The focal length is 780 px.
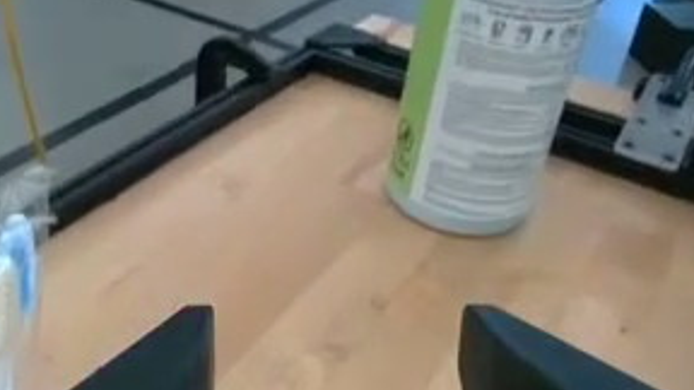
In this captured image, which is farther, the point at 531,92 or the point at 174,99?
the point at 174,99

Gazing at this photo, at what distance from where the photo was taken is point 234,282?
0.48m

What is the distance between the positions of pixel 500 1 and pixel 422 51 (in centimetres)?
6.7

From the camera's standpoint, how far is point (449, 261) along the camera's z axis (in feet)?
1.74

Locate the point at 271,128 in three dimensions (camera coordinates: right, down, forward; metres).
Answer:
(-0.064, -0.055, 0.644)

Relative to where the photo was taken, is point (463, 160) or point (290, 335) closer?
point (290, 335)

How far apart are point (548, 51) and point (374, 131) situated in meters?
0.21

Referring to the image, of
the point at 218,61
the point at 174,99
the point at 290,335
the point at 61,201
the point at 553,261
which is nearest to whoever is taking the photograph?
the point at 290,335

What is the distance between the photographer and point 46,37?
266.8 centimetres

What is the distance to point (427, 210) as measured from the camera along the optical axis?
0.55 m

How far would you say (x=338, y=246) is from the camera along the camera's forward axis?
1.727 ft

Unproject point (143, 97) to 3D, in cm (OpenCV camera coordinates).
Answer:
(-63.9, -30.6, 239.3)

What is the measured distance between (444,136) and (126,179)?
223mm

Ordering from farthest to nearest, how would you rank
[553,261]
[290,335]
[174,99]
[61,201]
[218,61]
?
[174,99]
[218,61]
[553,261]
[61,201]
[290,335]

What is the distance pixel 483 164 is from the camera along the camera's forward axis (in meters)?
0.53

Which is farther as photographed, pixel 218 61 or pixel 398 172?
pixel 218 61

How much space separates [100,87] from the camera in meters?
2.42

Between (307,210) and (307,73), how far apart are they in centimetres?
22.1

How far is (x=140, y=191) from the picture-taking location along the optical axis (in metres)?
0.55

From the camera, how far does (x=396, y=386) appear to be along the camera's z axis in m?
0.43

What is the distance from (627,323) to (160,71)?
226.9 cm

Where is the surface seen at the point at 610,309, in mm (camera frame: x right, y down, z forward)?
(165, 72, 514)

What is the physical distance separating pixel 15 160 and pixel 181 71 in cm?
72.4
